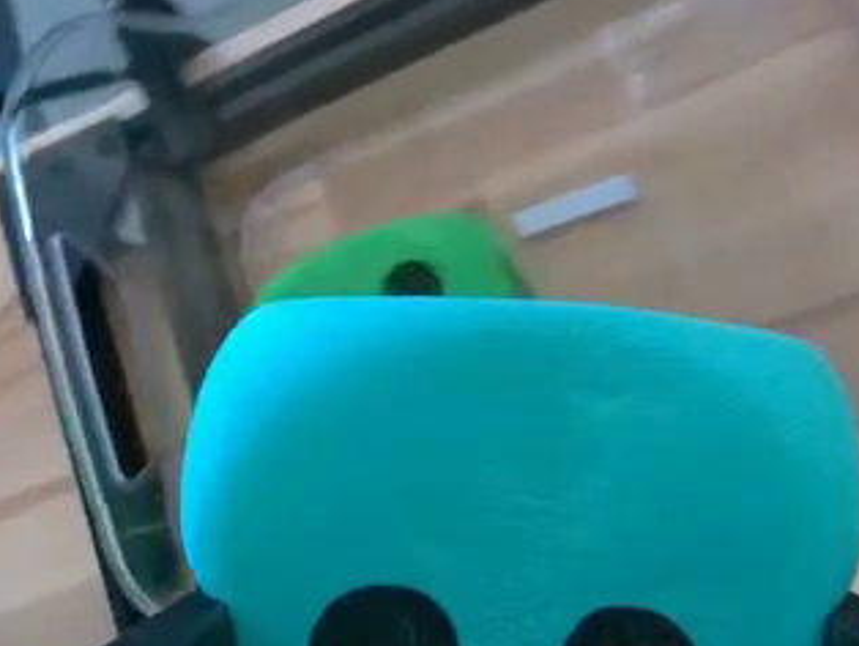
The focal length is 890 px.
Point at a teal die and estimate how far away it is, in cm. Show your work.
Pixel: (515, 614)
Edge pixels: (233, 618), (827, 618)
Size in the image = 827 − 233 = 594 px
Real size ≈ 6.4 cm
Distance = focal length × real size / size in the image = 890 × 6.4 / 594 = 9.6 cm
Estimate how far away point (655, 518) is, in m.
0.093
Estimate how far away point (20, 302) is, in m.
0.362
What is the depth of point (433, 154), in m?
0.317
